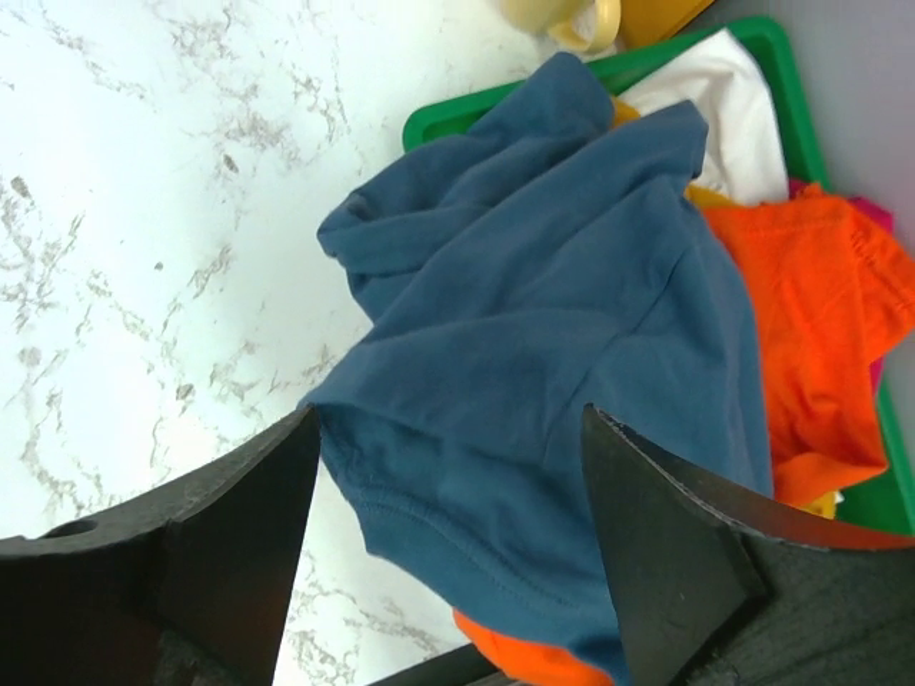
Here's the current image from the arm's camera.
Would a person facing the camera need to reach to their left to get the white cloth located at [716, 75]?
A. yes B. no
A.
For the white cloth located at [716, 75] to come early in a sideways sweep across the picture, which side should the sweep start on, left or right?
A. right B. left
A.
